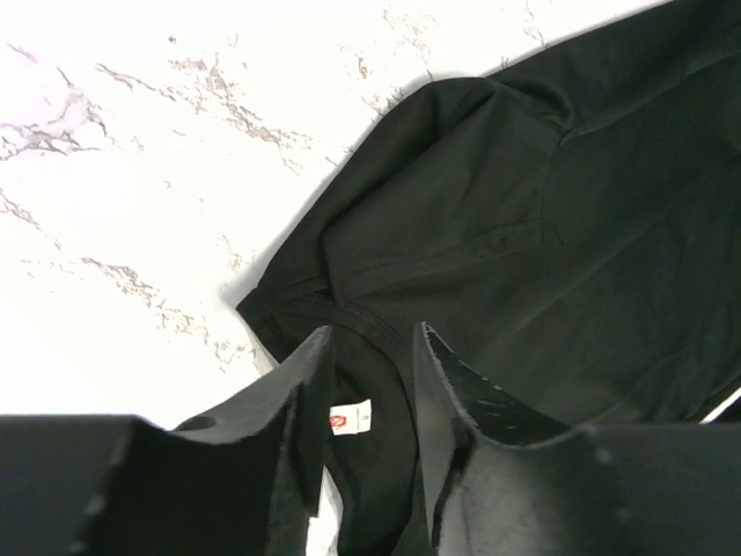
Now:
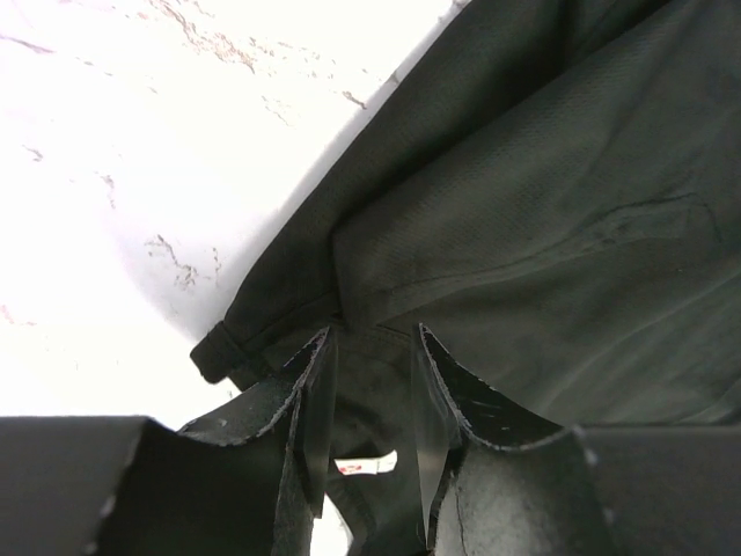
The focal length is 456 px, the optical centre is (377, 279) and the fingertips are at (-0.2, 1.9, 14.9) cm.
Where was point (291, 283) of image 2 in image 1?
[297, 267]
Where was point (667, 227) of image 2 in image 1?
[530, 239]
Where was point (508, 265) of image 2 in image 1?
[430, 258]
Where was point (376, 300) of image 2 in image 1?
[351, 281]
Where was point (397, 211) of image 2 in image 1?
[358, 219]
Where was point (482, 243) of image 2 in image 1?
[410, 241]
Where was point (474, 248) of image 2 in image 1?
[406, 244]
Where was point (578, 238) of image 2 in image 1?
[473, 244]
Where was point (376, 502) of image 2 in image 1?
[359, 465]
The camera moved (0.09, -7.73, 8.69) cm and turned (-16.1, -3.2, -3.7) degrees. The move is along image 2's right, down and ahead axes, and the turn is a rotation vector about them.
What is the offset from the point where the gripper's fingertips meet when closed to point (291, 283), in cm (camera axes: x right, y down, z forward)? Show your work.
Same point in image 1: (297, 267)
Lens distortion: small
Corrected for the turn = (297, 267) rotated by (16.1, 3.2, 3.7) degrees = (325, 130)
Parallax in y = 130 − 283 = -153 px
Pixels from centre = 130 − 279 = -149 px
Depth = (focal length × move down − pixels from centre × move ahead) / parallax = (456 × (-7.73) − (-149) × 8.69) / (-153) = (-3524.88 − (-1294.81)) / (-153) = -2230.07 / (-153) = 14.6 cm
Right of the camera = (x − centre x) × depth / focal length = (291 − 377) × 14.6 / 456 = -2.8 cm
Down from the camera = (y − centre y) × depth / focal length = (283 − 279) × 14.6 / 456 = 0.1 cm
Offset = (right, down, depth) − fingertips = (-2.8, 0.1, 14.6) − (-0.2, 1.9, 14.9) = (-2.6, -1.8, -0.3) cm
If I closed now, would that point be between the fingertips? maybe
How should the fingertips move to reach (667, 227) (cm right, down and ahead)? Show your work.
Same point in image 1: (530, 239)
Lens distortion: small
Corrected for the turn = (530, 239) rotated by (16.1, 3.2, 3.7) degrees = (577, 113)
Parallax in y = 113 − 227 = -114 px
Pixels from centre = 113 − 279 = -166 px
Depth = (focal length × move down − pixels from centre × move ahead) / parallax = (456 × (-7.73) − (-166) × 8.69) / (-114) = (-3524.88 − (-1442.54)) / (-114) = -2082.34 / (-114) = 18.3 cm
Right of the camera = (x − centre x) × depth / focal length = (667 − 377) × 18.3 / 456 = 11.6 cm
Down from the camera = (y − centre y) × depth / focal length = (227 − 279) × 18.3 / 456 = -2.1 cm
Offset = (right, down, depth) − fingertips = (11.6, -2.1, 18.3) − (-0.2, 1.9, 14.9) = (11.8, -4.0, 3.4) cm
If I closed now, would that point be between the fingertips? no
